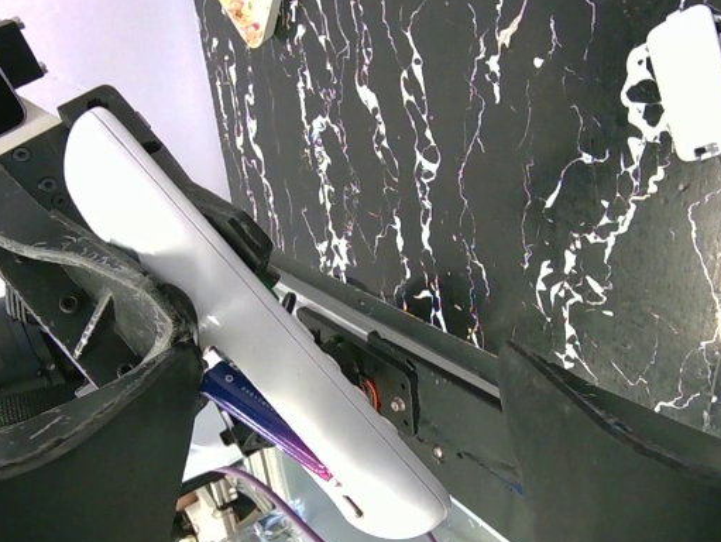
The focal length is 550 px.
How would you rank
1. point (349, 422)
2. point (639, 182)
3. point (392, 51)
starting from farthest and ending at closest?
point (392, 51) > point (639, 182) > point (349, 422)

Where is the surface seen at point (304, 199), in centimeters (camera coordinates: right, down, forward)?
(-5.7, -7.2, 56.0)

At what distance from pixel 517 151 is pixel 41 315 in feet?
0.850

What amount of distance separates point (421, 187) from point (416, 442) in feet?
0.794

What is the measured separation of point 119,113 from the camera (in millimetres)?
202

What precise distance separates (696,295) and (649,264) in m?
0.026

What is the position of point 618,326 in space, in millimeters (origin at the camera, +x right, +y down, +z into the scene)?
(143, 31, 304)

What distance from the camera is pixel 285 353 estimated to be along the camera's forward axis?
0.138 m

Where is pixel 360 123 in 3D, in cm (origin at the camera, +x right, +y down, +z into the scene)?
(0.0, -11.7, 44.4)

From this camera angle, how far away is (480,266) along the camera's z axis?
381 millimetres

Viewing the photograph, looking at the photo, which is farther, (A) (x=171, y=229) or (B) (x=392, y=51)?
(B) (x=392, y=51)

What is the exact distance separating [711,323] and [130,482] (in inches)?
10.46

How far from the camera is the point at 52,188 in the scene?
202mm

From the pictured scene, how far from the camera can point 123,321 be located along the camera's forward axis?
168 mm

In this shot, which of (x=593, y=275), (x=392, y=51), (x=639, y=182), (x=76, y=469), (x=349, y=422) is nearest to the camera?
(x=76, y=469)

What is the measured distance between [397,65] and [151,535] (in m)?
0.349

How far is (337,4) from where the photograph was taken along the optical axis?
16.63 inches

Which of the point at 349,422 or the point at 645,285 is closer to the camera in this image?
the point at 349,422

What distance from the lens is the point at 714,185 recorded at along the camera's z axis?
0.243 metres

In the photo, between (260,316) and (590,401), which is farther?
(260,316)

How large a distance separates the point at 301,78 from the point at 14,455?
0.466m

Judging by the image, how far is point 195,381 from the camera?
5.45 inches

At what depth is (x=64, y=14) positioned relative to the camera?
1.933ft
